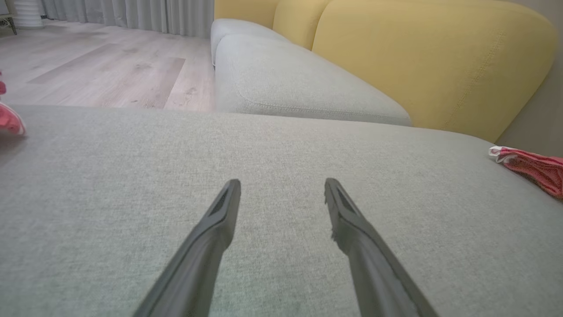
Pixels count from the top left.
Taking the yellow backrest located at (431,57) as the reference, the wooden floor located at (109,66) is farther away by 79.0 cm.
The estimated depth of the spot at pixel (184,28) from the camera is 289.9 cm.
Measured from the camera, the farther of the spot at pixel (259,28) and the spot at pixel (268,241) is the spot at pixel (259,28).
